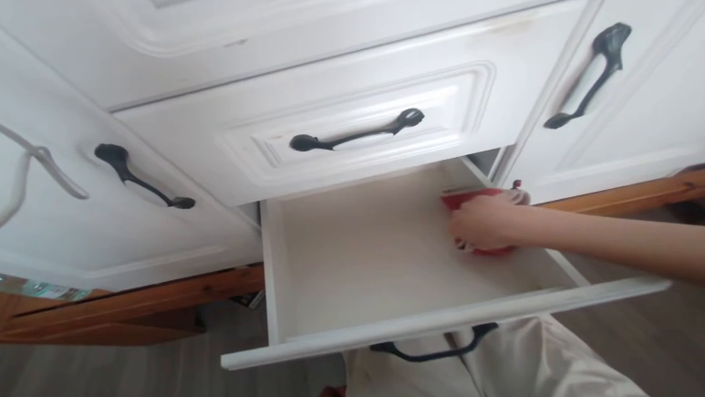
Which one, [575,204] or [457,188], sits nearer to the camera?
[457,188]

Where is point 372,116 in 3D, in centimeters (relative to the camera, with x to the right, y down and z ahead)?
(2.0, -10.9, 27.7)

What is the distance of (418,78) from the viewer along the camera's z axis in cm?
25.1

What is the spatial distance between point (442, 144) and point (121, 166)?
1.142 feet

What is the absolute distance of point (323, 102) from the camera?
251 mm

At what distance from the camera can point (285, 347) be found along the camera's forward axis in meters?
0.263

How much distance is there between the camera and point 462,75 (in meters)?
0.261

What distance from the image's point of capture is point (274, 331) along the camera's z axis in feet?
1.132

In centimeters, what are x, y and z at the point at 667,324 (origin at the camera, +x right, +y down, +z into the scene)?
(85.0, 45.0, 88.6)

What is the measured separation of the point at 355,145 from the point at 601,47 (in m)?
0.237

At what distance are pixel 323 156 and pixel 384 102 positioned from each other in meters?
0.100

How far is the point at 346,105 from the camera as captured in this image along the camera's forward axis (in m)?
0.261

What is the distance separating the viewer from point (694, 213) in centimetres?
114.6

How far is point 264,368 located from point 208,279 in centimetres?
53.2

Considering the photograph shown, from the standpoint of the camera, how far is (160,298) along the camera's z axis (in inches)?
24.19

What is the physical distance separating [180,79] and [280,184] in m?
0.194

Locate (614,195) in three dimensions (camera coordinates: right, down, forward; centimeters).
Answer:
(53.2, -1.1, 63.2)

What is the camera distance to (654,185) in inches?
25.32

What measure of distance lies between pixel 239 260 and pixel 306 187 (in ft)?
1.021
